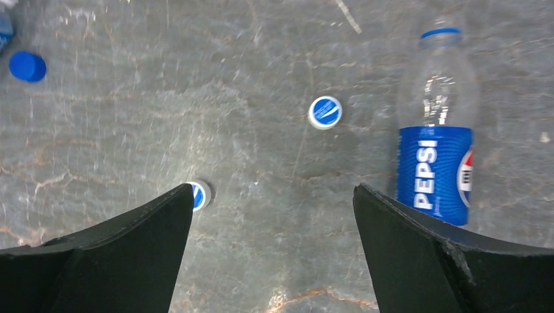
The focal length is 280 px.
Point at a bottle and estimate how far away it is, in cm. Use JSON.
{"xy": [437, 102], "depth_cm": 22.2}
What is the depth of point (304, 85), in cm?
27.9
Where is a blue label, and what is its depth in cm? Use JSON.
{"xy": [435, 150], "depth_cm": 21.5}
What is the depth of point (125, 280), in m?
0.083
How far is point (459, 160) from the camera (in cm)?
21.3
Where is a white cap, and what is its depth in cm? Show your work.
Pixel: (326, 107)
Edges: (308, 112), (342, 112)
Apparent size = 342 - 308 = 34 px
Physical size ≈ 3.1 cm
Depth = focal length * physical size / apparent size = 280 * 3.1 / 34 = 25.5 cm
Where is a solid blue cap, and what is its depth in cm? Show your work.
Pixel: (27, 64)
Edges: (23, 79), (32, 53)
Apparent size = sqrt((32 - 23)^2 + (79 - 53)^2) = 28 px
Physical size ≈ 2.8 cm
Depth = focal length * physical size / apparent size = 280 * 2.8 / 28 = 28.0 cm
